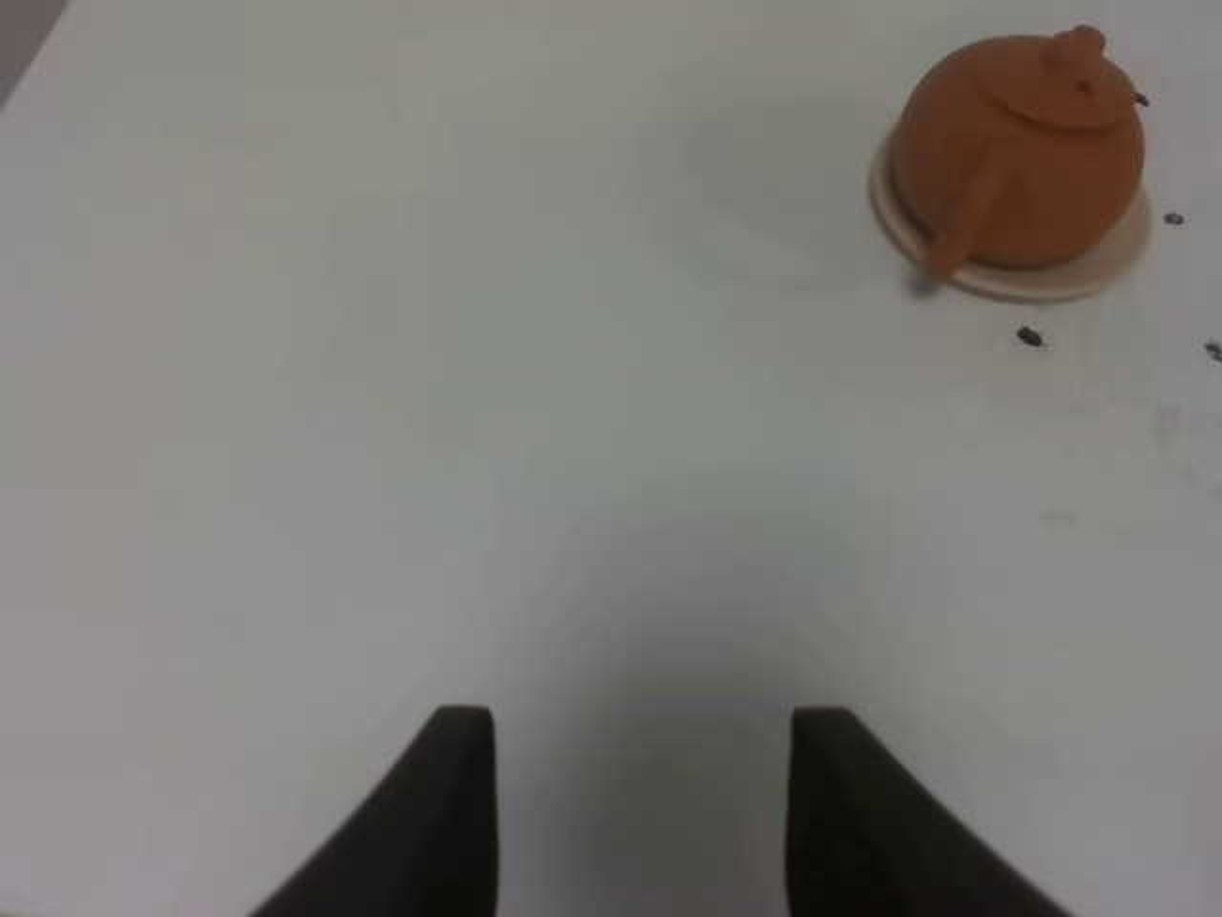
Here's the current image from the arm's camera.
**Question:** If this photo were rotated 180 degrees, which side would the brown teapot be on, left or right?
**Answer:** Left.

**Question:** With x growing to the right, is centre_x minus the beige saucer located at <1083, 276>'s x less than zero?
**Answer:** Yes.

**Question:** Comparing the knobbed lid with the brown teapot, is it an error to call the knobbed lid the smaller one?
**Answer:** No.

